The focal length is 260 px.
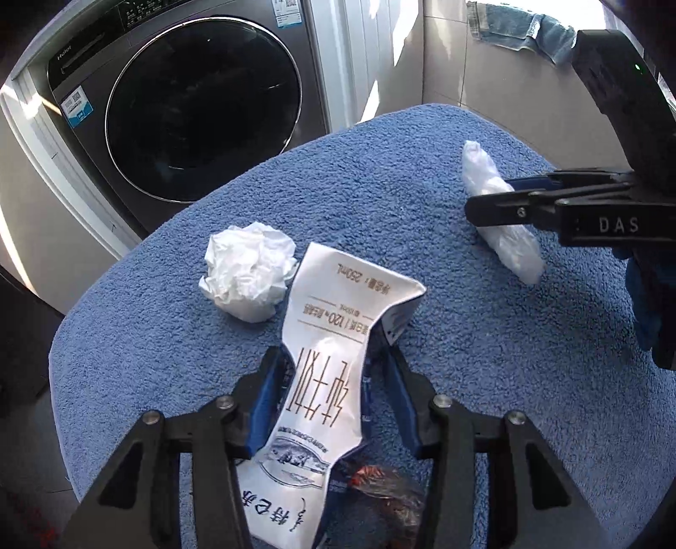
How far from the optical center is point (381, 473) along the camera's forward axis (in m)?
0.083

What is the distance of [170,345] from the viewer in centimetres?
14.1

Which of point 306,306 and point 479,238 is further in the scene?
point 479,238

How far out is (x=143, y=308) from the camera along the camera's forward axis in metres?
0.156

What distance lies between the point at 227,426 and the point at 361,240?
0.419 feet

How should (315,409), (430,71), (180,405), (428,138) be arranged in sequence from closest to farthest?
(315,409)
(180,405)
(428,138)
(430,71)

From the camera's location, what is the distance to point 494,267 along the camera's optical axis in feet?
0.460

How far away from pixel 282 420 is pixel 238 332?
0.221 feet

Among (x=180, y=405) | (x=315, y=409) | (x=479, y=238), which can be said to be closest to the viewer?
(x=315, y=409)

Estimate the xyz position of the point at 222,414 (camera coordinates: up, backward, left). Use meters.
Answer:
(-0.041, -0.068, 0.035)

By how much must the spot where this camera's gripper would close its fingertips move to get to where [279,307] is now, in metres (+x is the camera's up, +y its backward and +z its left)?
(0.022, -0.013, 0.030)

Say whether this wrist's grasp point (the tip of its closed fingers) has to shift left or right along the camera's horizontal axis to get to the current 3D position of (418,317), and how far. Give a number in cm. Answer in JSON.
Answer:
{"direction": "right", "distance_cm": 4.5}

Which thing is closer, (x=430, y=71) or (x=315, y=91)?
(x=315, y=91)

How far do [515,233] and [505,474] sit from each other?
0.413 feet

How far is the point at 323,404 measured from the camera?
0.300 feet

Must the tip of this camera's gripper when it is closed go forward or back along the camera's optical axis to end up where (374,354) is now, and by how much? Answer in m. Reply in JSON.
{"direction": "back", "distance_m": 0.022}

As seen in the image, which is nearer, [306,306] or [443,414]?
[443,414]

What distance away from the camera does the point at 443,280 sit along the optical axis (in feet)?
0.460

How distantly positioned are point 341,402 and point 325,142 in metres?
0.220

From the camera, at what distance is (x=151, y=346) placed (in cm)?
14.1

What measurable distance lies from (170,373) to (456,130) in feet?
1.089

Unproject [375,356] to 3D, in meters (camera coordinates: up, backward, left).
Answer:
(-0.032, -0.110, -0.018)

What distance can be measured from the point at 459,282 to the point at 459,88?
2.778 ft

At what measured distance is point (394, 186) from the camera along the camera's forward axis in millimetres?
178

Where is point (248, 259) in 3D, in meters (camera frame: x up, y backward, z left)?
(0.013, -0.130, 0.045)

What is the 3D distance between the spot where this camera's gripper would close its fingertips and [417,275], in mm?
63

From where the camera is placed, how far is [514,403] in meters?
0.101
